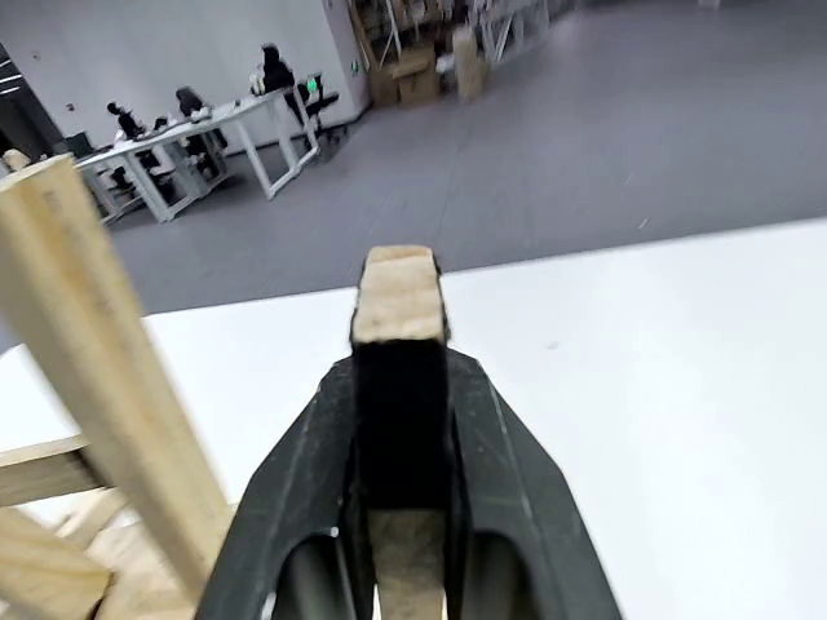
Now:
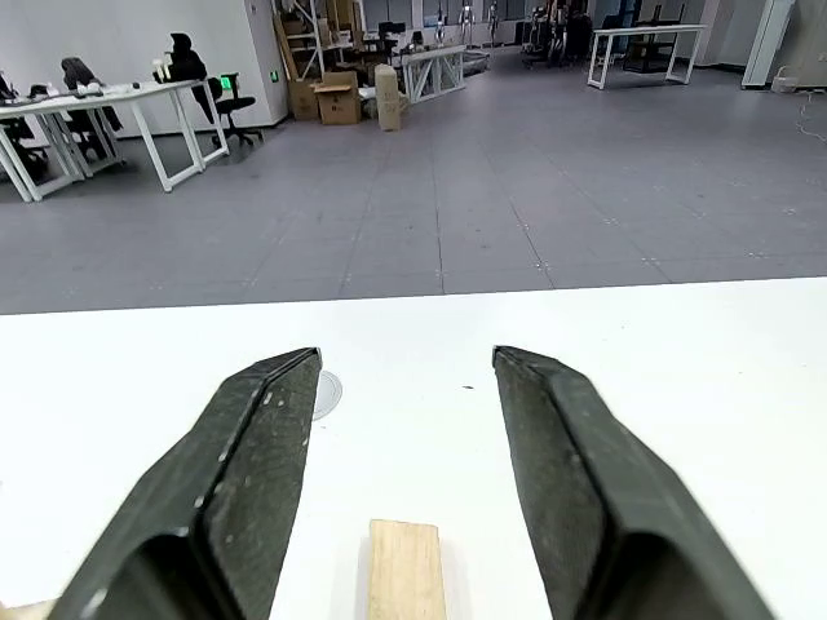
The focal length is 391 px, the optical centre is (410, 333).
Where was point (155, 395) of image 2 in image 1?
[295, 364]
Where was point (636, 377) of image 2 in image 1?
[727, 325]
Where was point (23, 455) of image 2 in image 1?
[210, 410]
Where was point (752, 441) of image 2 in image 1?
out of view
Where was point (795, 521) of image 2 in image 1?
out of view
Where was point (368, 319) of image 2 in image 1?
[457, 291]
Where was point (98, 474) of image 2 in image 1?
[264, 421]
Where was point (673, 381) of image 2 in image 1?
[769, 327]
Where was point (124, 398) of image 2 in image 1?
[273, 367]
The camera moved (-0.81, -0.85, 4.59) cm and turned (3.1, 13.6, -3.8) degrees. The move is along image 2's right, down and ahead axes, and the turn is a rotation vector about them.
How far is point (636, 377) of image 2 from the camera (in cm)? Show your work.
Same point in image 1: (727, 325)
Lens distortion: small
Corrected for the turn = (727, 325) rotated by (-3.1, -13.6, 3.8) degrees = (596, 361)
Shift in x = 596 - 636 = -40 px
Pixels from centre = 596 - 410 = 186 px
Depth = (focal length × move right - pixels from centre × move ahead) / shift = (391 × (-0.81) - 186 × 4.59) / (-40) = (-316.71 - 853.74) / (-40) = -1170.45 / (-40) = 29.3 cm
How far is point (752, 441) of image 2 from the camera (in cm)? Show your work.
Same point in image 1: out of view, so can't triangulate
Estimated depth ≈ 24.1 cm
